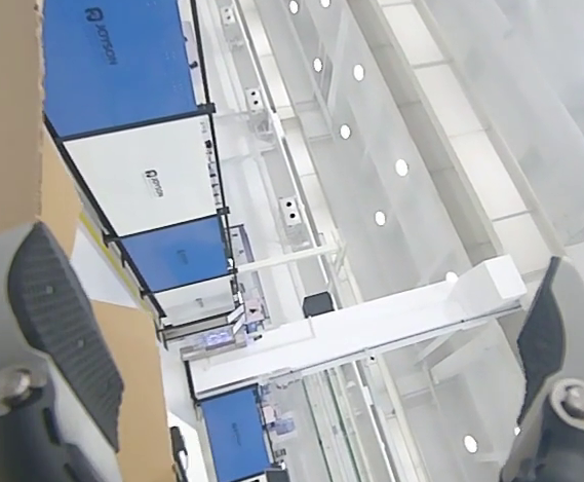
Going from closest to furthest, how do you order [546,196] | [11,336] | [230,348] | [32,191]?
[11,336] → [32,191] → [546,196] → [230,348]

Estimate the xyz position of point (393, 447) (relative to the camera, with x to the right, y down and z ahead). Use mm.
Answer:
(1435, 2908, 6857)

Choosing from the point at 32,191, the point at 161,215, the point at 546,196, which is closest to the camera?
the point at 32,191

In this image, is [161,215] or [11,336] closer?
[11,336]

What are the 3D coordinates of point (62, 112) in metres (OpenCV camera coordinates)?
(-1.427, -0.799, 3.045)

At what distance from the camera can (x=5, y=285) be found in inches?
3.56

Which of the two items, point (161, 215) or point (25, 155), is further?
point (161, 215)

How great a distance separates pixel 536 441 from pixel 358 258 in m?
7.354

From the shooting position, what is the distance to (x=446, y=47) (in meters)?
5.841

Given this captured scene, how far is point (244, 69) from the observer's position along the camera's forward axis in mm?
7520

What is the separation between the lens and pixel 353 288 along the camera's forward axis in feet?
24.019

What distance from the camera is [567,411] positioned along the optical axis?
78 mm

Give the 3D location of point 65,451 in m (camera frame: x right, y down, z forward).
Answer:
(-0.035, 0.032, 0.075)

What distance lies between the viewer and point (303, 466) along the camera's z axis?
7281 mm

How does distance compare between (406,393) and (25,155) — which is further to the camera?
(406,393)

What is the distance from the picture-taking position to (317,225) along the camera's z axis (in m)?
7.449

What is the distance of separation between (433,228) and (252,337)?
281.6 centimetres

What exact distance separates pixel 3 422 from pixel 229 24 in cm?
826.9

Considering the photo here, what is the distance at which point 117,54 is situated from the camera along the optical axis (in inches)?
108.90

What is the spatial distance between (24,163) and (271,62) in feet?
26.104

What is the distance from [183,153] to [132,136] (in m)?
0.419

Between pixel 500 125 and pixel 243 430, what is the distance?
507.5 centimetres

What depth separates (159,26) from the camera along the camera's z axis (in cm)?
267.8
